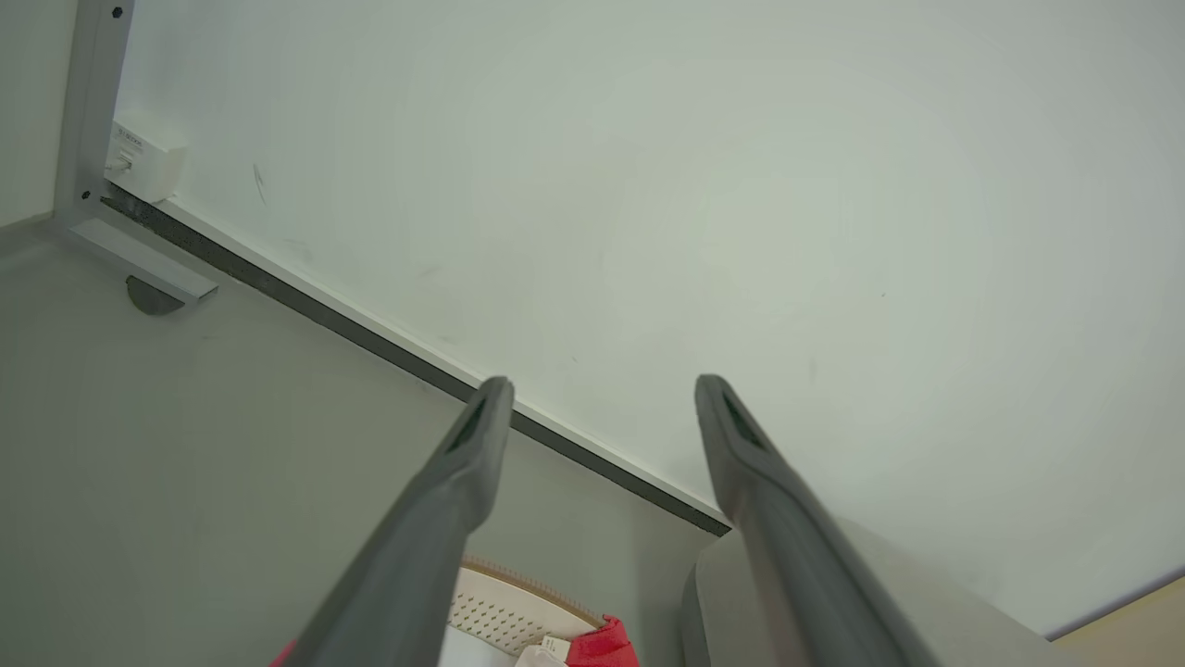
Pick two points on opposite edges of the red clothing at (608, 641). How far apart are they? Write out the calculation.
True span ≈ 6.5 cm
Endpoints: (570, 641), (629, 641)
Span in pixels = 629 - 570 = 59 px
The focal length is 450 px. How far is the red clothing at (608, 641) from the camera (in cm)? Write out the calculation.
Distance = focal length · true span / span in pixels = 450 · 6.5 / 59 = 49.6 cm
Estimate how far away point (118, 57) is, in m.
0.431
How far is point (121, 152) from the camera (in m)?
0.559
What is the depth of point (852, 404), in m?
0.830
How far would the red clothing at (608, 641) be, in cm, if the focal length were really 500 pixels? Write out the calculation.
Distance = focal length · true span / span in pixels = 500 · 6.5 / 59 = 55.1 cm
